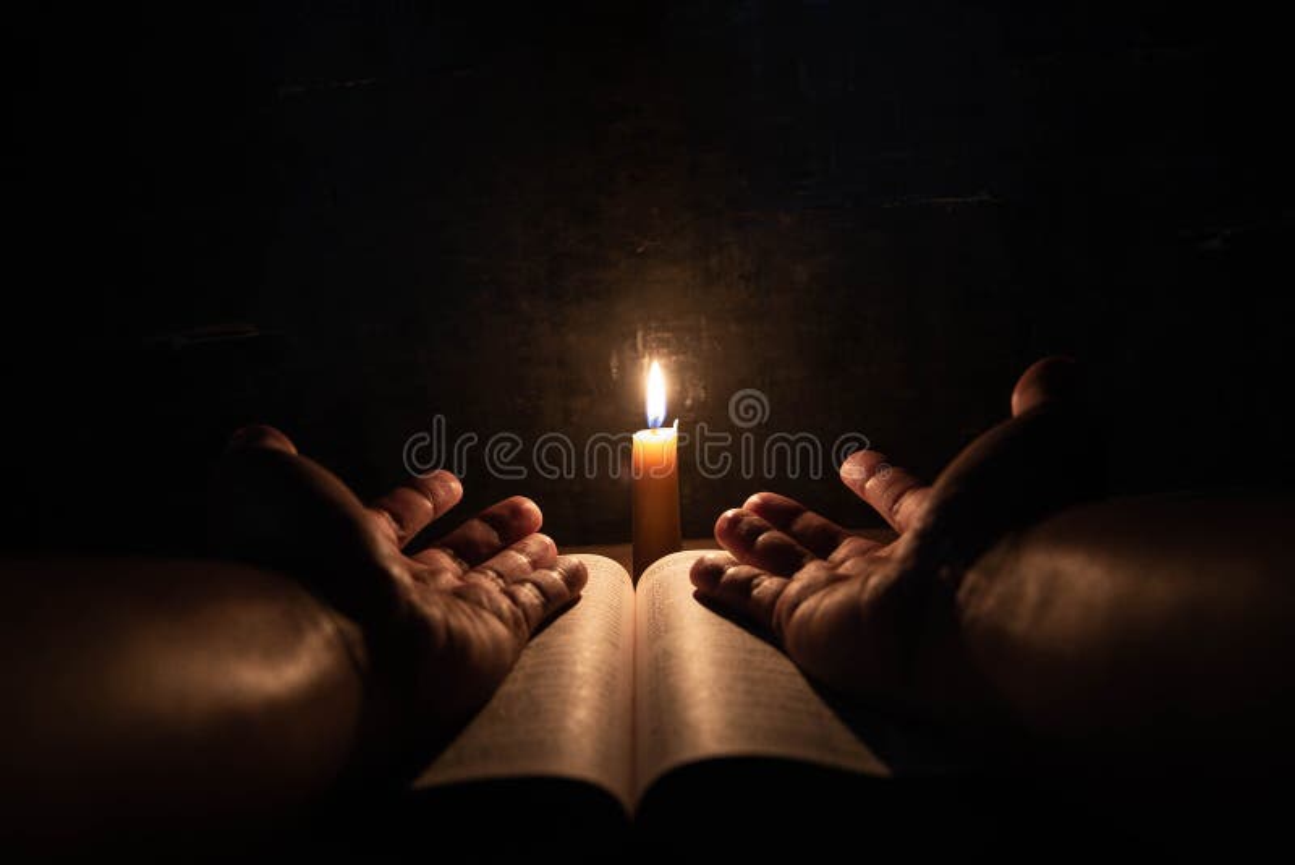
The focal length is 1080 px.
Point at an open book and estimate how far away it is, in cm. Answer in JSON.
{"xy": [654, 700], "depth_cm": 59.0}
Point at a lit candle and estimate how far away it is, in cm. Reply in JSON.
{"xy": [656, 480], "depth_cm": 79.9}
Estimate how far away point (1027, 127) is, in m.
0.87
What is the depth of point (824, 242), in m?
0.89
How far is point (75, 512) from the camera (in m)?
0.91
